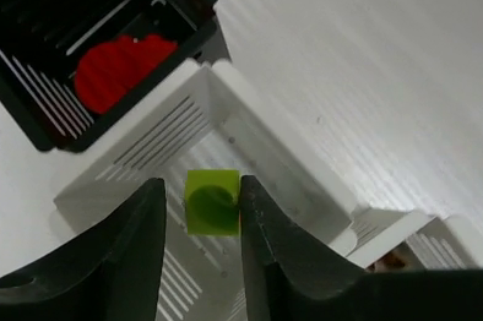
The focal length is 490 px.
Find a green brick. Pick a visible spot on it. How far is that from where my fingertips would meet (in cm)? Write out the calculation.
Where the fingertips would meet: at (202, 187), depth ≈ 14.9 cm
Green brick: at (210, 189), depth ≈ 14.4 cm
Ahead = object depth - fingertip depth = 14.4 - 14.9 = -0.5 cm
Right of the fingertips ≈ 0.2 cm
Down from the fingertips ≈ 0.0 cm
Distance = √(ahead² + right² + down²) = √((-0.5)² + 0.2² + 0.0²) = 0.5 cm
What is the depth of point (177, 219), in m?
0.27
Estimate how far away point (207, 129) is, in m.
0.27
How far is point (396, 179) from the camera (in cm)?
26.0
